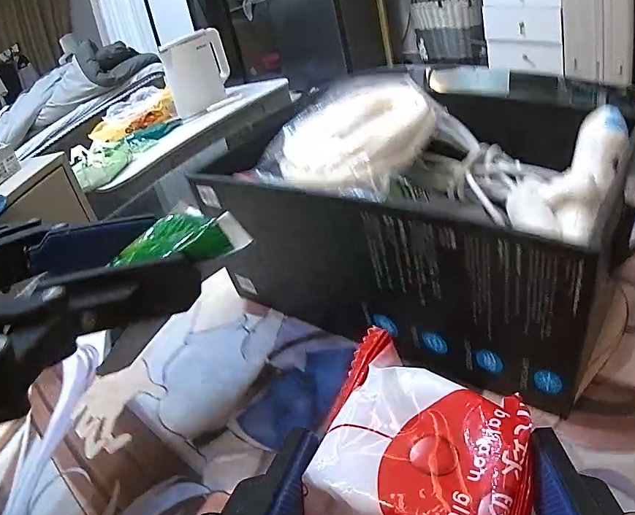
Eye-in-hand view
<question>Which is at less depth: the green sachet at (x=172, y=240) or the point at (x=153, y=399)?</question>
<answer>the green sachet at (x=172, y=240)</answer>
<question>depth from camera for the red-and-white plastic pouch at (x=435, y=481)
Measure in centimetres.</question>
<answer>8.8 cm</answer>
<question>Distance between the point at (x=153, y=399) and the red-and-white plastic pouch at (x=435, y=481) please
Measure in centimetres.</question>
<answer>15.2 cm</answer>
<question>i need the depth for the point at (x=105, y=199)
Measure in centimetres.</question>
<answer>86.4 cm</answer>
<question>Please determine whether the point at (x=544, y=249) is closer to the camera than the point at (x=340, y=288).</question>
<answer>yes</answer>
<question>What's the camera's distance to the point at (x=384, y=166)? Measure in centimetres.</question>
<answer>18.1 cm</answer>
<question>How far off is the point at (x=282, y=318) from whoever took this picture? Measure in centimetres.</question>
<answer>21.7 cm</answer>
